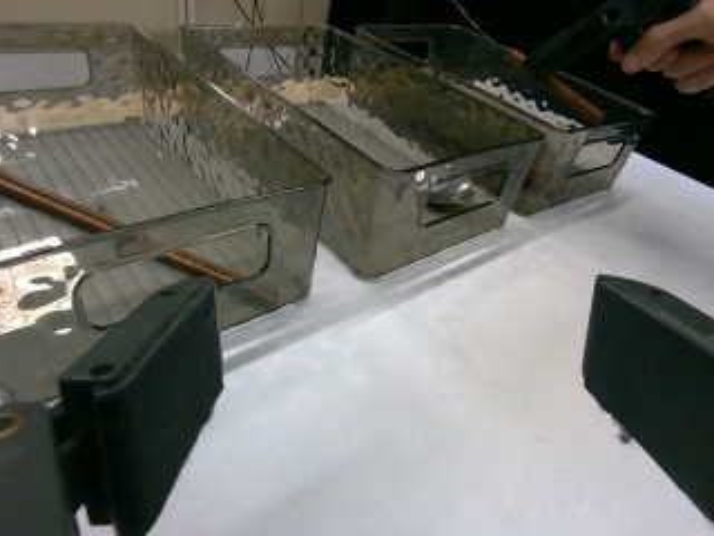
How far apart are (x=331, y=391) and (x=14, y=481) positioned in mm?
184

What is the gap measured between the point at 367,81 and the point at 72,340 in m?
0.378

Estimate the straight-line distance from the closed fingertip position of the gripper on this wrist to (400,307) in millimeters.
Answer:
173

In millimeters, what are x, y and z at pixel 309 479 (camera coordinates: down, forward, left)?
(84, 194, 19)

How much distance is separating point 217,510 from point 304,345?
90 millimetres

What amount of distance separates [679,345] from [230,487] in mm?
166

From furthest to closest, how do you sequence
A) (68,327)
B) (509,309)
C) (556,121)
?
(556,121)
(509,309)
(68,327)

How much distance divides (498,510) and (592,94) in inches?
16.33

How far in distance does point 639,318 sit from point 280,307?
20.3 centimetres

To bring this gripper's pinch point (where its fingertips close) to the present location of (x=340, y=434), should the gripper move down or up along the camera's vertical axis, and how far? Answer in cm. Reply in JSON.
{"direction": "down", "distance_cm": 6.5}

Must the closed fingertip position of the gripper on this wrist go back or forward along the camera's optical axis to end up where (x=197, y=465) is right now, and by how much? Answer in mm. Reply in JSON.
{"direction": "forward", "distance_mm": 77}

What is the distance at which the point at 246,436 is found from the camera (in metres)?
0.203

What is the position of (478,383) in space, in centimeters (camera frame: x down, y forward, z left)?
(5.9, 24.8, -6.3)

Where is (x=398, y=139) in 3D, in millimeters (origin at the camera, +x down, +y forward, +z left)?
(-121, 457, -39)

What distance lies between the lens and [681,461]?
0.246ft

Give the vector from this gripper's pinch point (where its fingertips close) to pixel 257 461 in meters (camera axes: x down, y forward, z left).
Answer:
(0.071, 0.083, 0.052)

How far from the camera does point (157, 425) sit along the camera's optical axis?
7.2 cm

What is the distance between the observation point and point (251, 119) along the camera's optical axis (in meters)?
0.271

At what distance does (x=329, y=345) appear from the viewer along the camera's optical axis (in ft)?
0.825

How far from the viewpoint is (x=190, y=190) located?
0.338 metres

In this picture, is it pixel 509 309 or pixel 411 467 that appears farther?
pixel 509 309

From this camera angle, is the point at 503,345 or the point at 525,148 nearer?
the point at 503,345

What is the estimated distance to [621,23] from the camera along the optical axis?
1.111 ft

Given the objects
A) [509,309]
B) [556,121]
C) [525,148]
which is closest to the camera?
[509,309]

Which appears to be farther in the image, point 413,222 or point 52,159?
point 52,159

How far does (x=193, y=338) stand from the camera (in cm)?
8.6

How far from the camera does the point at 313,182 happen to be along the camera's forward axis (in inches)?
8.87
